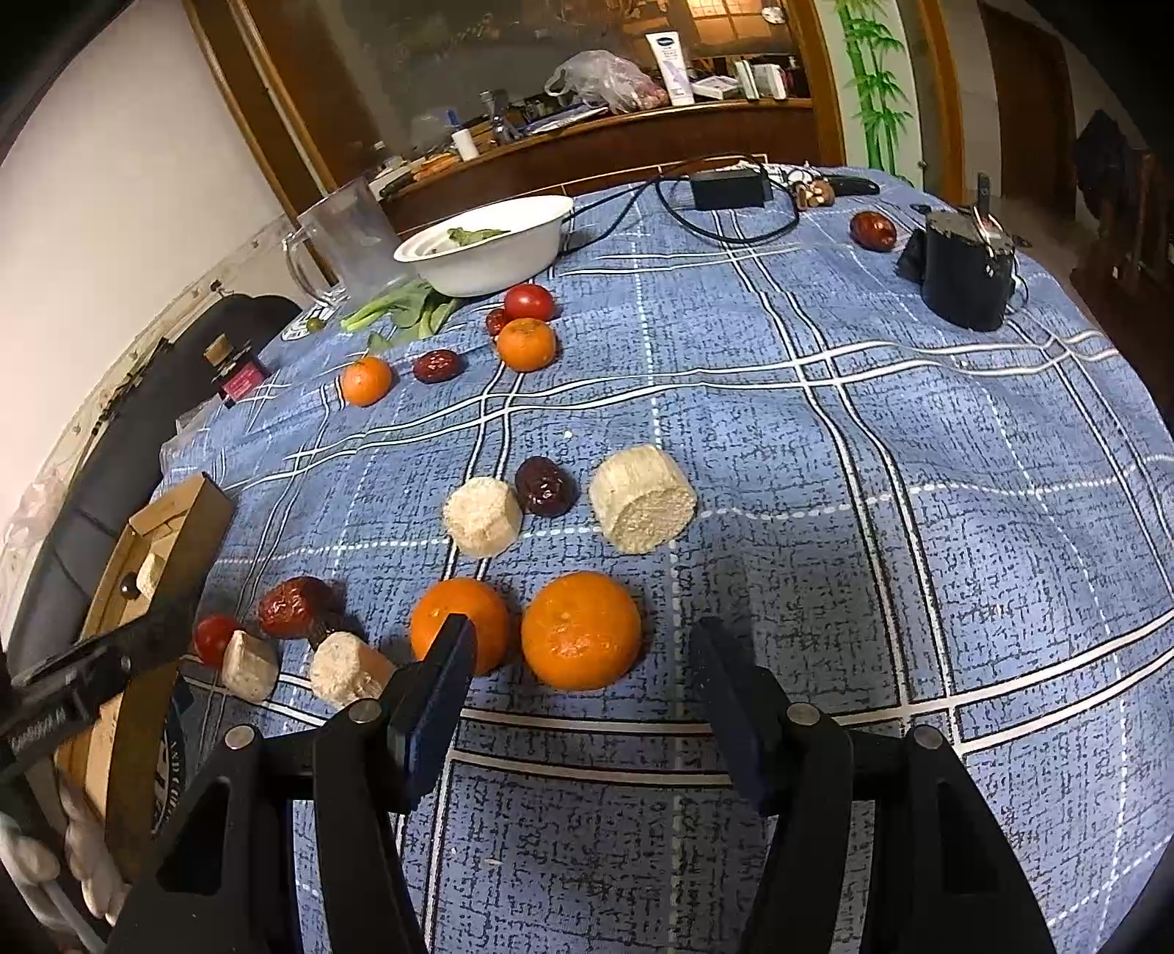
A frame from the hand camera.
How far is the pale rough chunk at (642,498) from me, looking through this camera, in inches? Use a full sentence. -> Seen from the camera, the pale rough chunk at (642,498) lies at a depth of 5.2 in.
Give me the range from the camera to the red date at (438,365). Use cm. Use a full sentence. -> Along the camera's viewing axis, the red date at (438,365) is 25.5 cm out.
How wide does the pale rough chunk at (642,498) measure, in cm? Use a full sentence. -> The real-world width of the pale rough chunk at (642,498) is close to 3.0 cm.
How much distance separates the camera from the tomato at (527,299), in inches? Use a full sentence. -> In this image, the depth of the tomato at (527,299) is roughly 10.1 in.
